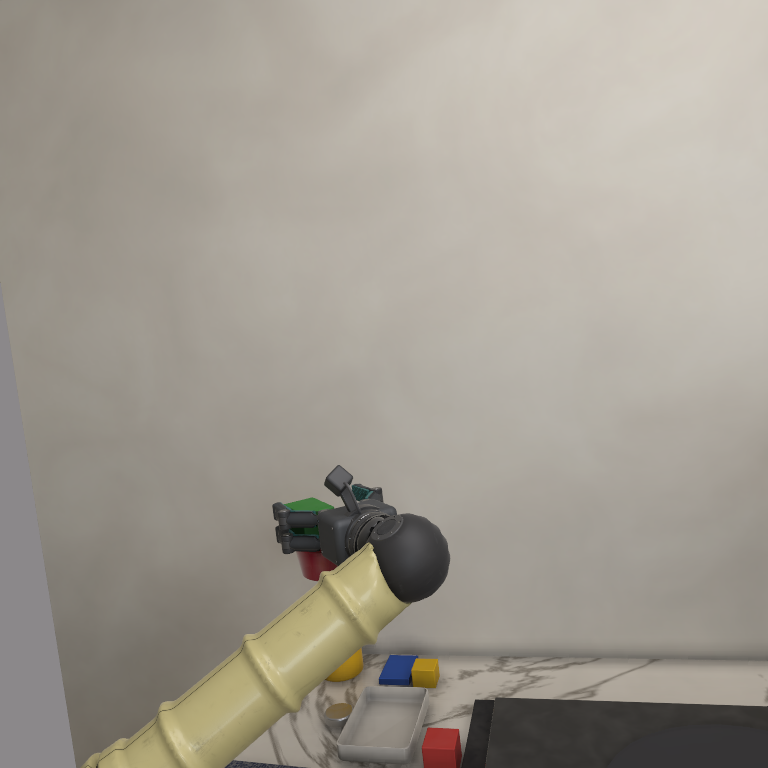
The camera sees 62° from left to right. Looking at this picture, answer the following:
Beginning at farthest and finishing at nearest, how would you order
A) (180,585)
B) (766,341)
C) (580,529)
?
1. (180,585)
2. (580,529)
3. (766,341)

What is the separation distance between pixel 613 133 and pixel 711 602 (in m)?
0.860

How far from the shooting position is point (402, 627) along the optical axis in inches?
51.94

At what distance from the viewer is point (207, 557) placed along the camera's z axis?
141.9 cm

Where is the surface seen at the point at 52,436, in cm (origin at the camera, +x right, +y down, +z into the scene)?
(-77.1, 12.2, 149.1)

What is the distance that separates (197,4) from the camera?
1.299 m

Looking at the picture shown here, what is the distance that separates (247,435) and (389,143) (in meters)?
0.660

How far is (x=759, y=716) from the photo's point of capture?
947 millimetres

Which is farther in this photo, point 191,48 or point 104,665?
point 104,665

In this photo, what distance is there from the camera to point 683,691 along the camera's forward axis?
3.570ft

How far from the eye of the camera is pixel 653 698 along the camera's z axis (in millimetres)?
1078

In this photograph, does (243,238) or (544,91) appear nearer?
(544,91)

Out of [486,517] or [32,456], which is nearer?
[486,517]

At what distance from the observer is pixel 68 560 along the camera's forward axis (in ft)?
4.966

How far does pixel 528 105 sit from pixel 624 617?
0.963 metres

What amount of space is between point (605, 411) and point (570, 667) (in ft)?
1.593

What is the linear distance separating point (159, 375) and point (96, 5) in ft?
2.598

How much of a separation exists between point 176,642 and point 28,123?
1211 millimetres

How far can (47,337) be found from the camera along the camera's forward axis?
57.78 inches

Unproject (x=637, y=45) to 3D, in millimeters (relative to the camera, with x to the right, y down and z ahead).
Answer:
(438, -584, 1106)

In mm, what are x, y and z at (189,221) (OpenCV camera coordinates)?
(-410, -342, 1350)

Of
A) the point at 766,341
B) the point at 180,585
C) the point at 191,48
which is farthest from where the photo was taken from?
the point at 180,585

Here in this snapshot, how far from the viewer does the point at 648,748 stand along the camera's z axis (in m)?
0.897
